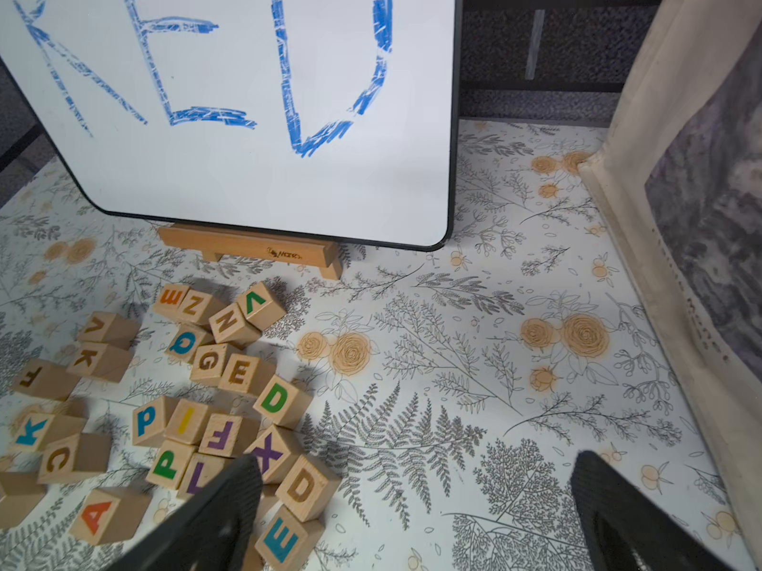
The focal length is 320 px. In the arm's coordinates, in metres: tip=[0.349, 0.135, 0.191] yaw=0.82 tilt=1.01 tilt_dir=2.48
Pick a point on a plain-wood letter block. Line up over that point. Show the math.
Plain-wood letter block: at (114, 508)
Spot straight below the gripper: (445, 486)
Gap right in the picture ≈ -0.250 m
Gap up in the picture ≈ -0.016 m
Picture right, in the arm's axes = (cos(yaw), sin(yaw)) = (cos(0.82), sin(0.82)) = (0.682, 0.731)
Picture up, in the arm's axes = (-sin(yaw), cos(yaw)) = (-0.731, 0.682)
Move = gap right × picture right + gap up × picture up = -0.250 × (0.682, 0.731) + (-0.016) × (-0.731, 0.682) = (-0.159, -0.194) m
Goal = tip + move = (0.349, 0.135) + (-0.159, -0.194) = (0.190, -0.059) m
Distance to move = √((-0.159)² + (-0.194)²) = 0.251 m
Lined up before moving (within 0.02 m)? 0.251 ≥ 0.02, so no
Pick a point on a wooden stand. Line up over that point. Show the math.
Wooden stand: at (215, 242)
Spot straight below the gripper: (445, 486)
Gap right in the picture ≈ -0.218 m
Gap up in the picture ≈ 0.195 m
Picture right, in the arm's axes = (cos(yaw), sin(yaw)) = (cos(0.82), sin(0.82)) = (0.682, 0.731)
Picture up, in the arm's axes = (-sin(yaw), cos(yaw)) = (-0.731, 0.682)
Move = gap right × picture right + gap up × picture up = -0.218 × (0.682, 0.731) + 0.195 × (-0.731, 0.682) = (-0.291, -0.026) m
Goal = tip + move = (0.349, 0.135) + (-0.291, -0.026) = (0.058, 0.109) m
Distance to move = √((-0.291)² + (-0.026)²) = 0.292 m
Lined up before moving (within 0.02 m)? 0.292 ≥ 0.02, so no
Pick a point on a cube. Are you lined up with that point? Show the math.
Cube: at (152, 415)
Spot straight below the gripper: (445, 486)
Gap right in the picture ≈ -0.246 m
Gap up in the picture ≈ 0.047 m
Picture right, in the arm's axes = (cos(yaw), sin(yaw)) = (cos(0.82), sin(0.82)) = (0.682, 0.731)
Picture up, in the arm's axes = (-sin(yaw), cos(yaw)) = (-0.731, 0.682)
Move = gap right × picture right + gap up × picture up = -0.246 × (0.682, 0.731) + 0.047 × (-0.731, 0.682) = (-0.202, -0.148) m
Goal = tip + move = (0.349, 0.135) + (-0.202, -0.148) = (0.147, -0.013) m
Distance to move = √((-0.202)² + (-0.148)²) = 0.250 m
Lined up (within 0.02 m)? 0.250 ≥ 0.02, so no
